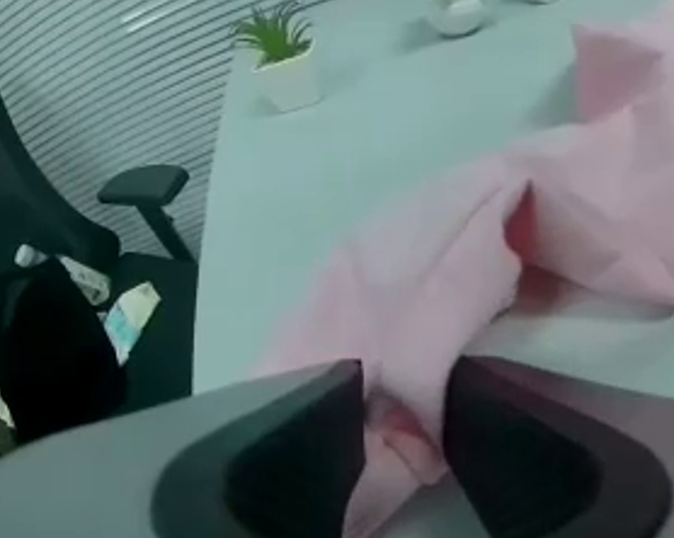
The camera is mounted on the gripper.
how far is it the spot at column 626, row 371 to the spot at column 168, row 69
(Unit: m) 0.861 m
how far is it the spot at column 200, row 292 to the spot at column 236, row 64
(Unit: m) 0.405 m
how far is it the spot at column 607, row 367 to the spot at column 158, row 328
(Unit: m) 0.675 m
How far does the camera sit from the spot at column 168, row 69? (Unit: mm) 675 mm
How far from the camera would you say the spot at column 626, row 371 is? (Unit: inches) 4.0 in
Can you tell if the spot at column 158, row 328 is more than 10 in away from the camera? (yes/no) Yes
